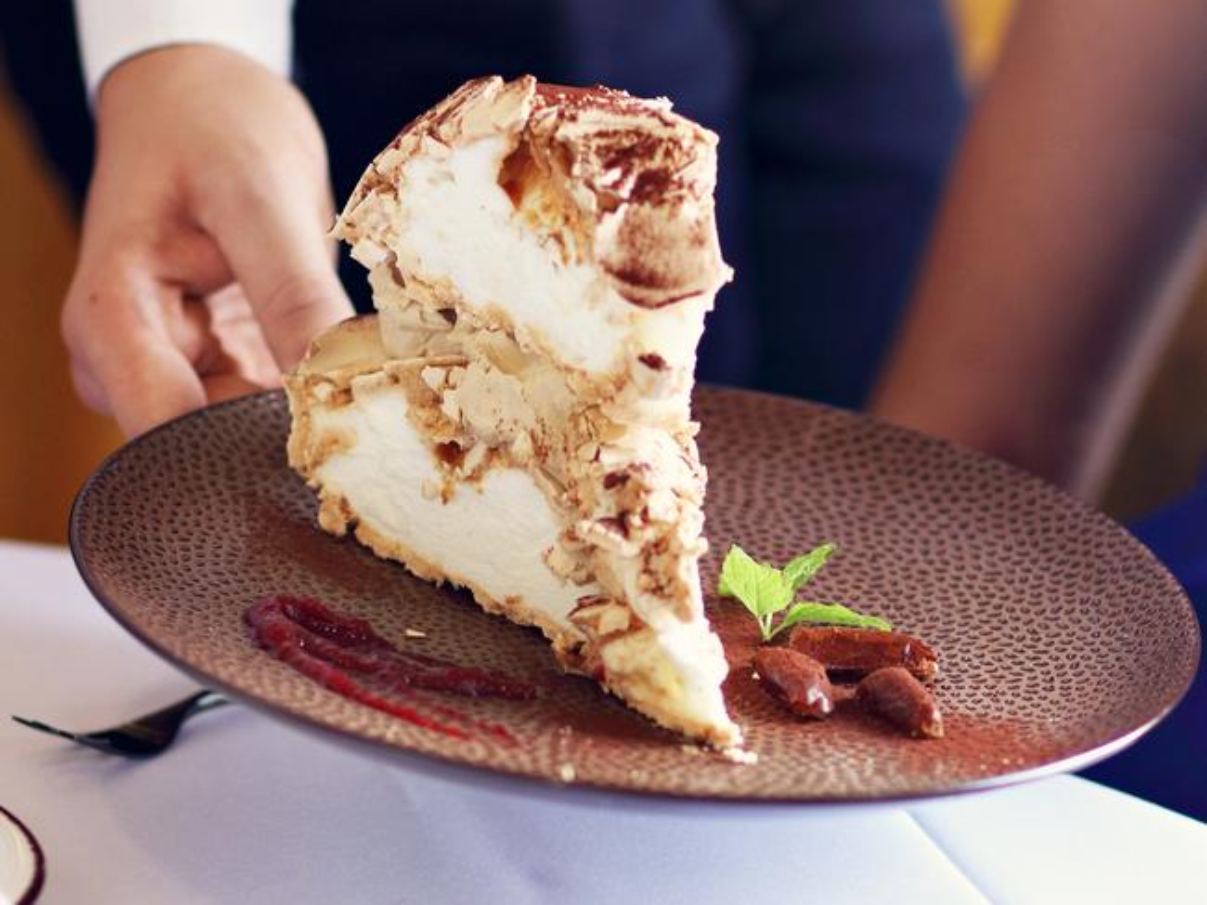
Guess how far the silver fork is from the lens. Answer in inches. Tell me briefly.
It's 23.5in away.
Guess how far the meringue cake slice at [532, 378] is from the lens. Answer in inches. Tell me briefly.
It's 24.0in away.
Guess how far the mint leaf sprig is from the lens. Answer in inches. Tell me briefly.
It's 24.2in away.
